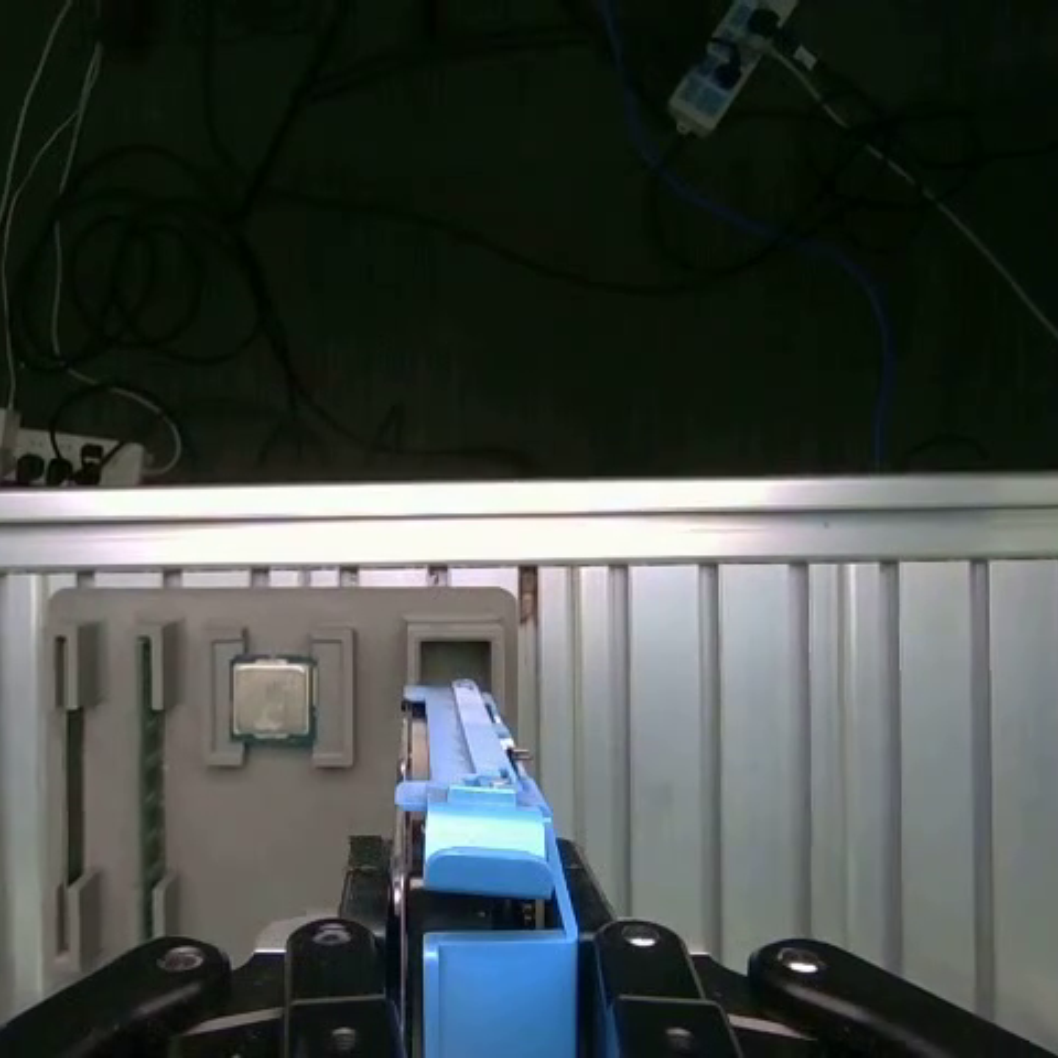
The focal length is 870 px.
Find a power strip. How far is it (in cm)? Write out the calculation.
Pixel: (717, 78)
Opposite edges: (707, 45), (751, 74)
Size in pixels = √((751 − 707)² + (74 − 45)²) = 53 px
Real size ≈ 7.4 cm
Depth = focal length × real size ÷ size in pixels = 870 × 7.4 ÷ 53 = 121.5 cm
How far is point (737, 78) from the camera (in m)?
1.208
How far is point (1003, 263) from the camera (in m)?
1.212
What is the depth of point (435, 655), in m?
0.377
